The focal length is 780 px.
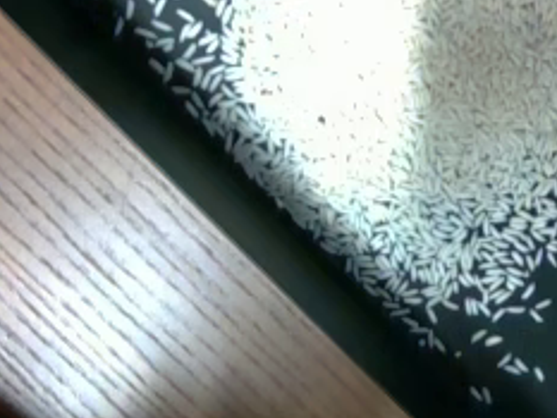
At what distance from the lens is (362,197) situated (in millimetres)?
267

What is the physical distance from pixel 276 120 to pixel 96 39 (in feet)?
0.197

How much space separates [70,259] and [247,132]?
74mm

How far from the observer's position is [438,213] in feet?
0.868

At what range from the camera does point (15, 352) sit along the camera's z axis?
292 mm

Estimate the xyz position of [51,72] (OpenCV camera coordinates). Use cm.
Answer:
(-7.0, -4.3, 27.4)

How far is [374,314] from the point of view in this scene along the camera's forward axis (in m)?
0.273

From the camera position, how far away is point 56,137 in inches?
10.92

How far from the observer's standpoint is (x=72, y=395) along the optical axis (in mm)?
293

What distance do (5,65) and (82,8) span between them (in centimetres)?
3.2

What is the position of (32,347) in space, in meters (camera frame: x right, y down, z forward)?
(-0.081, 0.048, 0.291)

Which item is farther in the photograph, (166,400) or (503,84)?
(166,400)

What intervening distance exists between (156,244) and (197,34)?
7.2 centimetres

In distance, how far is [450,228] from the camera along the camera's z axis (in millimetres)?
265

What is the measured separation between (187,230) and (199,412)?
0.066 metres

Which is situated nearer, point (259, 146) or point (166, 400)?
point (259, 146)

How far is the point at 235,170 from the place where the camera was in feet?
0.884

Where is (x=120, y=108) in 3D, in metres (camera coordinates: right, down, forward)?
(-0.046, -0.030, 0.254)

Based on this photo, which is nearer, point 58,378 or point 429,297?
point 429,297

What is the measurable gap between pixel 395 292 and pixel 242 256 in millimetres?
54

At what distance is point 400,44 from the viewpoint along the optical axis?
0.841ft
